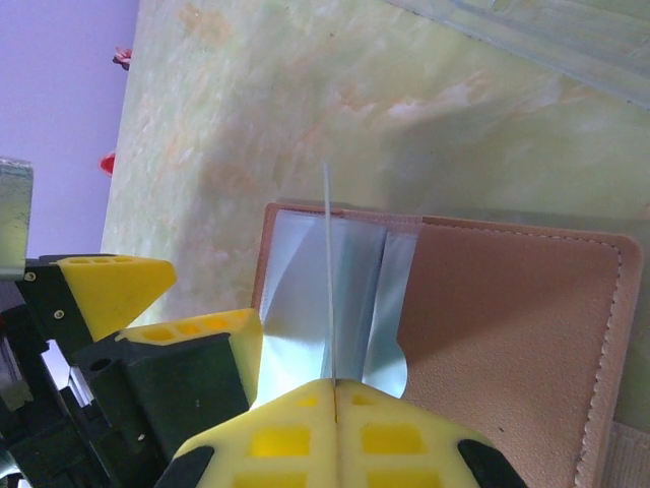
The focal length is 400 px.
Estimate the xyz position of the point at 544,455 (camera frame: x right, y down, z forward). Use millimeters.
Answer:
(55, 53, 99)

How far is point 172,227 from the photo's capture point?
1.100ft

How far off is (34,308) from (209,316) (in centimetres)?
10.9

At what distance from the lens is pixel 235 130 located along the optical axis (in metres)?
0.265

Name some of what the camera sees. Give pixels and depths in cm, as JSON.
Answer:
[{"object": "credit card", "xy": [329, 275], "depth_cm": 15.9}, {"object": "open card holder", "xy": [508, 316], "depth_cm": 11.0}]

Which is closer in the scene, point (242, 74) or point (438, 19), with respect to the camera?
point (438, 19)

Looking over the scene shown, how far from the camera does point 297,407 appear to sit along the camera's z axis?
3.04 inches

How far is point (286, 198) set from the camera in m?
0.206

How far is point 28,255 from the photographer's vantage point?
575 millimetres

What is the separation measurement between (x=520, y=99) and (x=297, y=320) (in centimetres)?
12.4

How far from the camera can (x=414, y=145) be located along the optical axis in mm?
145

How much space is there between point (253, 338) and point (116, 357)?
0.056 m

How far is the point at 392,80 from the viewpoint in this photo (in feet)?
0.520

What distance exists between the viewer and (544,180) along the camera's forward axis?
108mm

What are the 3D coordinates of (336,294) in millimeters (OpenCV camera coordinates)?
(4, 20, 160)

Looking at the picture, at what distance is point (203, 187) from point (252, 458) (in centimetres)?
25.8

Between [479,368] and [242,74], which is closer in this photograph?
[479,368]

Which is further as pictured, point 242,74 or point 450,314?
point 242,74
